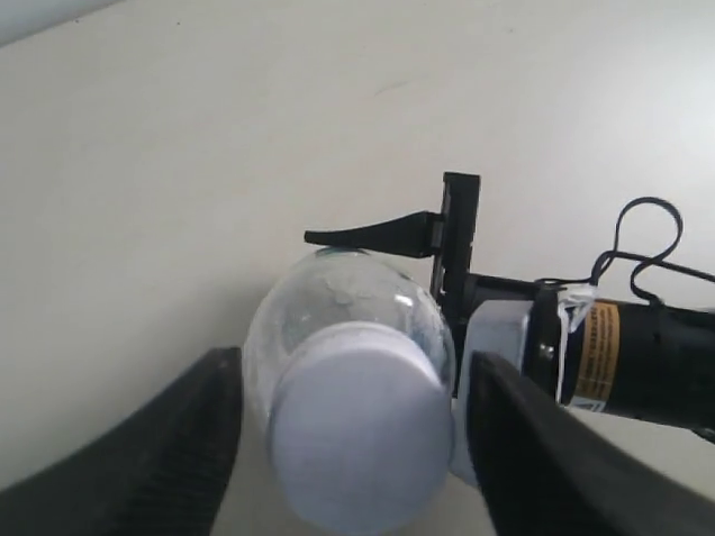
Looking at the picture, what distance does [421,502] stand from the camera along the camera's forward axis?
10.8cm

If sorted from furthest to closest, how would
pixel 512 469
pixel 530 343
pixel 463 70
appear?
1. pixel 463 70
2. pixel 530 343
3. pixel 512 469

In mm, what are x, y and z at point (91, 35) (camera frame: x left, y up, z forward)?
(174, 152, 358)

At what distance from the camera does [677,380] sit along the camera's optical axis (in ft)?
0.79

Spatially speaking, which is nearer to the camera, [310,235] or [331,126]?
[310,235]

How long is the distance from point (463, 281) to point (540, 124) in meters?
0.20

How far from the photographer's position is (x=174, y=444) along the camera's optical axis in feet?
0.28

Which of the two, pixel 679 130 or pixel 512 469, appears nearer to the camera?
pixel 512 469

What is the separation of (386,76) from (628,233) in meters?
0.21

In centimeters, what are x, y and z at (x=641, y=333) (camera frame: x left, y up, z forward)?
(-12.5, -2.9, 24.9)

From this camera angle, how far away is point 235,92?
370 mm

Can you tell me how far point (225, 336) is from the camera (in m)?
0.33

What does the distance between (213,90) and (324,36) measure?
9.2 cm

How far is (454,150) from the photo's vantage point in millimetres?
393

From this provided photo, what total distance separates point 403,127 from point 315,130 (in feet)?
0.21

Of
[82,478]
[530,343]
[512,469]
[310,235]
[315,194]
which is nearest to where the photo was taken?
[82,478]

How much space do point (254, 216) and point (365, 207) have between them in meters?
0.07

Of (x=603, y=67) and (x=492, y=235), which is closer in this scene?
(x=492, y=235)

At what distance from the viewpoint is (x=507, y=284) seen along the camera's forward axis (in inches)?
10.07

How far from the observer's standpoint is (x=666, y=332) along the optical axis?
0.814ft

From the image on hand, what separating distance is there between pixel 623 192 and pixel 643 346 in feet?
0.64

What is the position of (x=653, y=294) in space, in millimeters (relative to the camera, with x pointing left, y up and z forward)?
(-208, -19, 395)

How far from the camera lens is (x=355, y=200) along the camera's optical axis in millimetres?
369
